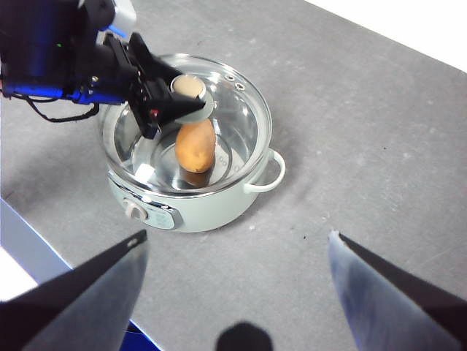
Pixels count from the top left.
distance left right from fingers to the pot at (220, 208)? (Unit: mm)
26 left
gripper axis vs the lid at (220, 110): inside 20 millimeters? Return a boolean.
False
What distance lies between the potato at (195, 146) and the tips of the gripper? (Unit: mm)
373
Depth estimate for the lid at (220, 110), please. (Unit: mm)
527
How much more must the gripper move forward for its fingers to be level with the pot at (220, 208)? (Unit: mm)
293
